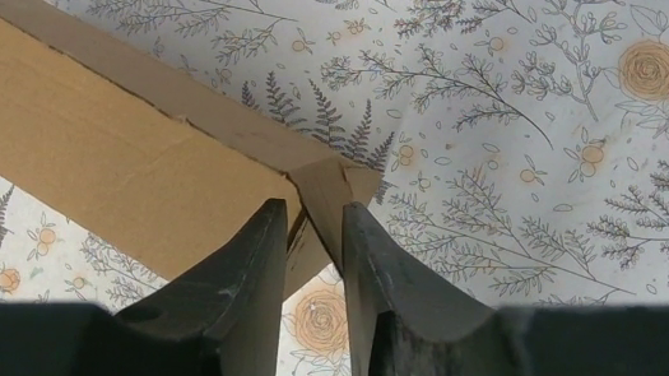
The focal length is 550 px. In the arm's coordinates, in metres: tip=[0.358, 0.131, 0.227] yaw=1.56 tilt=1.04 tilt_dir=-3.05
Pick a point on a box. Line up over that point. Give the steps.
Box: at (158, 162)
Spot straight below the gripper: (375, 222)
Error right in the picture: about -0.059 m
Error up in the picture: about 0.018 m
Picture right, in the arm's axes = (cos(yaw), sin(yaw)) = (cos(1.56), sin(1.56)) = (0.011, 1.000)
Picture up, in the arm's axes = (-sin(yaw), cos(yaw)) = (-1.000, 0.011)
Move = error right * picture right + error up * picture up = -0.059 * (0.011, 1.000) + 0.018 * (-1.000, 0.011) = (-0.019, -0.059) m
Target = tip + move = (0.358, 0.131) + (-0.019, -0.059) = (0.339, 0.072) m
Length of the move = sqrt((-0.019)^2 + (-0.059)^2) = 0.062 m
Lined up to begin with (within 0.02 m)? 0.062 >= 0.02, so no
